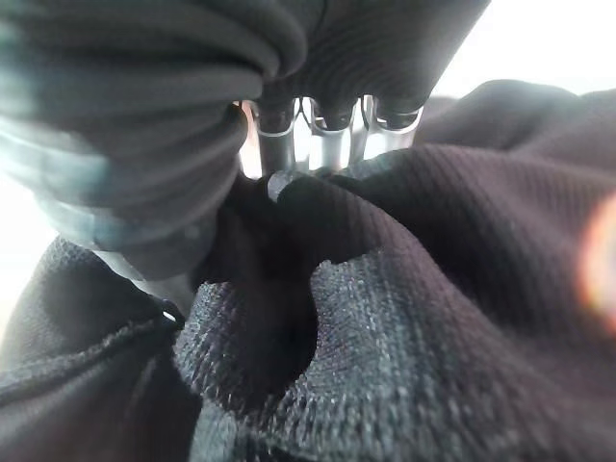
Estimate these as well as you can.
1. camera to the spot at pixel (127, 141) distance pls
Its depth is about 1.8 in.
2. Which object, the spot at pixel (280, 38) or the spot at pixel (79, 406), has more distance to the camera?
the spot at pixel (79, 406)
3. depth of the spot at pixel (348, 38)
About 2.6 in from the camera.
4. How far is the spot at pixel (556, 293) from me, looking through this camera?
I'd say 2.5 in.
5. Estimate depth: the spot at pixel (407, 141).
Looks like 3.8 in.
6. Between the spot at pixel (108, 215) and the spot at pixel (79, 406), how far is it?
About 2.0 in apart.
